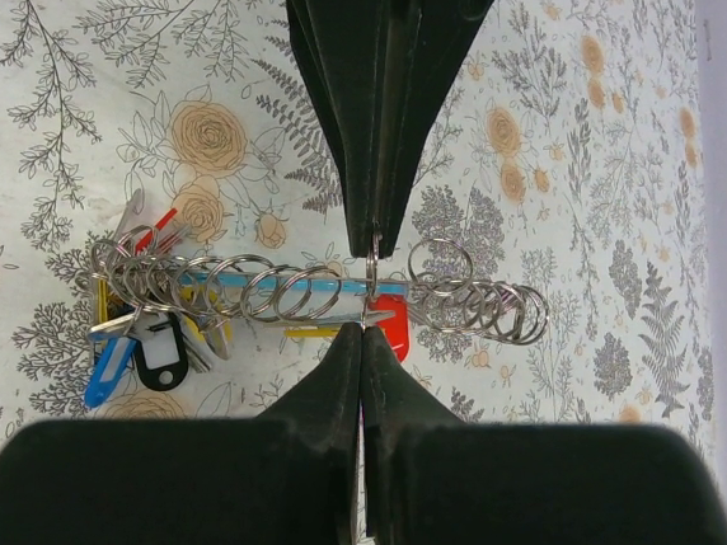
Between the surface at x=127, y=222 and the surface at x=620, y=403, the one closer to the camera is the surface at x=127, y=222.
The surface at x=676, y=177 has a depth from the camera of 22.0 inches.
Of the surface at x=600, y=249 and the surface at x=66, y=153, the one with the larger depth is the surface at x=600, y=249.
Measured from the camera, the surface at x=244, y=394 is 9.8 inches away.
